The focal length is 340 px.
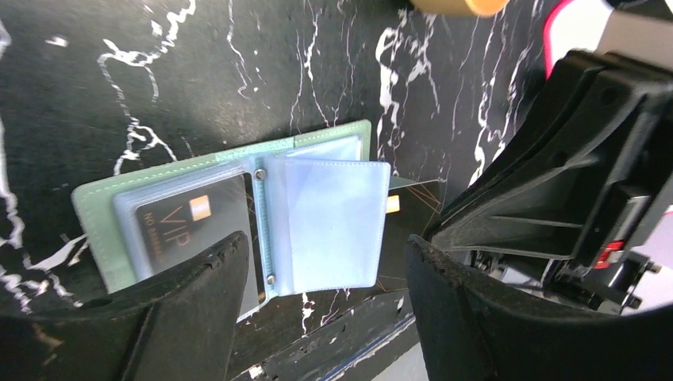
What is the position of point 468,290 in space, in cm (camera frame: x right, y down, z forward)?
(3.3, 2.3, 8.1)

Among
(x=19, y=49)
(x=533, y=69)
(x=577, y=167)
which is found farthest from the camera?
(x=533, y=69)

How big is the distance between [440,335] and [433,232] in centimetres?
10.7

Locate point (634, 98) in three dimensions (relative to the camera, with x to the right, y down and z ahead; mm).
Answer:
(126, -39, 140)

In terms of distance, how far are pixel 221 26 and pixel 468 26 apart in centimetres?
19.4

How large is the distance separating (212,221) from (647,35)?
0.714 feet

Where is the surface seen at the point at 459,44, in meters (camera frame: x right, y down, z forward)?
(0.098, -0.113, 0.257)

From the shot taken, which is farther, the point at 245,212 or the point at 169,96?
the point at 245,212

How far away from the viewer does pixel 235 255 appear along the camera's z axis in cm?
12.5

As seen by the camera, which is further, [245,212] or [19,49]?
[245,212]

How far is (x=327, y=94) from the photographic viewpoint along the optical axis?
19.5 cm

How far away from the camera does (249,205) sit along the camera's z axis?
173 mm

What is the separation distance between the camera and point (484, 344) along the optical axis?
7.1 centimetres

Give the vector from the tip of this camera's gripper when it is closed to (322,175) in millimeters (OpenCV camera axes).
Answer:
(-2, -27, 28)

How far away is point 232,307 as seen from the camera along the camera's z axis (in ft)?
0.40

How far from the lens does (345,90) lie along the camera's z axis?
0.664 ft

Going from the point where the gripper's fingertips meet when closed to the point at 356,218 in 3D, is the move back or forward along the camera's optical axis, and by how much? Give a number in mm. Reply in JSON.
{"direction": "forward", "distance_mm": 40}

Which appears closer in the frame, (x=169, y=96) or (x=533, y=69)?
(x=169, y=96)

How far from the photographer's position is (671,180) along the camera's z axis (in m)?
0.15

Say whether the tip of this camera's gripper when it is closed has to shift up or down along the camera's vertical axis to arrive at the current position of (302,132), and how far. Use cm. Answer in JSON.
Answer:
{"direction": "up", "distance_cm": 5.2}

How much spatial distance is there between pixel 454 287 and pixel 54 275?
0.507 feet

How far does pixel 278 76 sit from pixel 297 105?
19 millimetres

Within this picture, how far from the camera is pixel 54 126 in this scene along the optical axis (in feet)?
0.40

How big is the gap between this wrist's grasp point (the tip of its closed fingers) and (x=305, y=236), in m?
0.04

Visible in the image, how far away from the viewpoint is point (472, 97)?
0.968 ft

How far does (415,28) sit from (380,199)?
12.0 centimetres

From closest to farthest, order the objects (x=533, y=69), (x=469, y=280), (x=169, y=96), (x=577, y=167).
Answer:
(x=469, y=280), (x=169, y=96), (x=577, y=167), (x=533, y=69)
